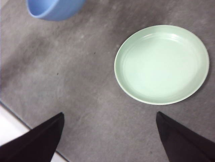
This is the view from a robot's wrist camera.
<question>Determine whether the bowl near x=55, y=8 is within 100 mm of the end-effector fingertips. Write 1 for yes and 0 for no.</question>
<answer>0</answer>
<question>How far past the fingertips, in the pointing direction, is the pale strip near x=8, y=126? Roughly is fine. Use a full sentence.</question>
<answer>Looking down the gripper's axis, the fingertips are behind the pale strip near x=8, y=126 by 23 cm.</answer>
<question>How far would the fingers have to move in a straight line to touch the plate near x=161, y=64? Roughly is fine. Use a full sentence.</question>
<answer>Distance from the claw tips to the plate near x=161, y=64 is estimated at 27 cm.</answer>
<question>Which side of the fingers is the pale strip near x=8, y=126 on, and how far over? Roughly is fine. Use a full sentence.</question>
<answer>The off-center distance of the pale strip near x=8, y=126 from the gripper centerline is 27 cm left.</answer>
